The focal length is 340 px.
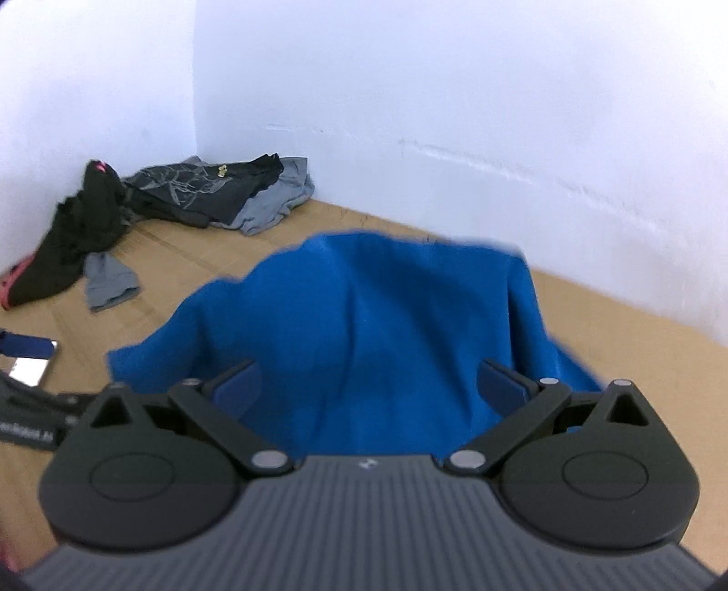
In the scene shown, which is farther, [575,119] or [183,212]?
[183,212]

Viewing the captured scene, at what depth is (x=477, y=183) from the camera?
526 mm

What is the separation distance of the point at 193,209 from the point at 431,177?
50.1 cm

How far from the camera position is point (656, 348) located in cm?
47.2

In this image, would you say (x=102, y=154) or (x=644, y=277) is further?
(x=102, y=154)

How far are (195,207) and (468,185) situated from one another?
1.848 ft

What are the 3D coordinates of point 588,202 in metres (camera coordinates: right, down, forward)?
(0.346, -0.178, 0.435)

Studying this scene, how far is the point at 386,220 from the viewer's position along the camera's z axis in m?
0.659

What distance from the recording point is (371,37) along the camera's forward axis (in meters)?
0.460

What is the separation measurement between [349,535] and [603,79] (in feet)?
1.907

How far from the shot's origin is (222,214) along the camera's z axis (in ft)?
2.138

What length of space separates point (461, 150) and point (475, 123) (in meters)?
0.056

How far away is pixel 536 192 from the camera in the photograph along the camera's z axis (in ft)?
1.566

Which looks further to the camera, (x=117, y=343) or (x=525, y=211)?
(x=525, y=211)

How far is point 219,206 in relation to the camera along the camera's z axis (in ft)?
2.165

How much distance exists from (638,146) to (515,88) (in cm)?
21.2

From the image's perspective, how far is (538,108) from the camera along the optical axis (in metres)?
0.400

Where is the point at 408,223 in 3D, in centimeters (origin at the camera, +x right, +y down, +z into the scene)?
(7.3, -17.6, 64.0)

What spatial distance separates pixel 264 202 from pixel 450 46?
1.623ft

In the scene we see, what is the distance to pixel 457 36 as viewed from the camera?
1.296 feet

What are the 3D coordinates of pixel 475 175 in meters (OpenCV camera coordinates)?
(0.178, -0.236, 0.520)
